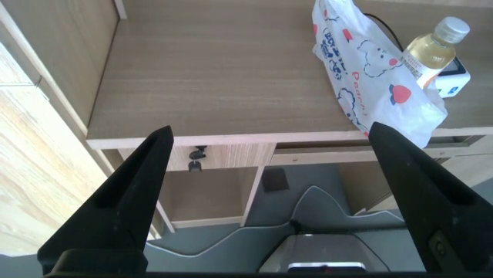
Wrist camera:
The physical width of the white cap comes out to four centimetres.
